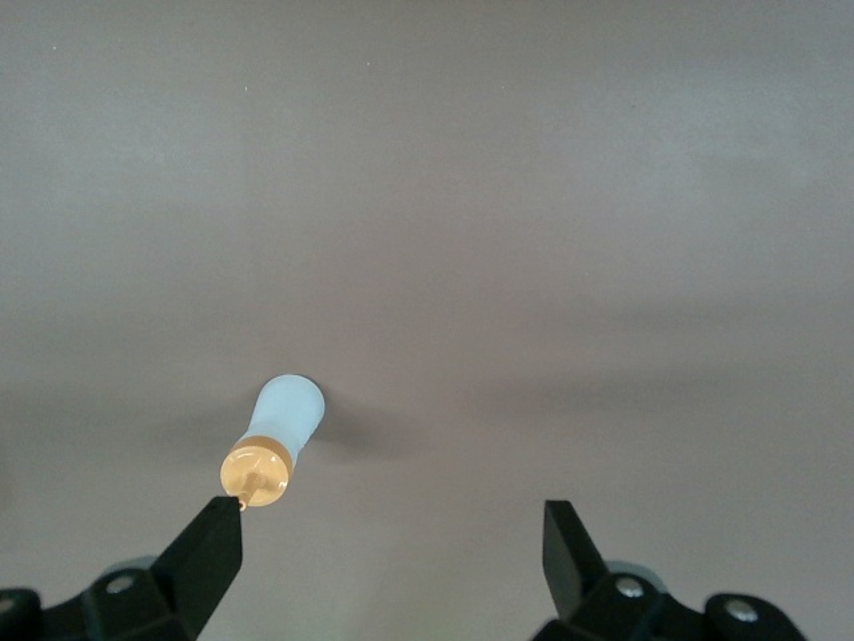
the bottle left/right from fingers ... Left 12.2 cm.
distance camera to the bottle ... 40.1 cm.
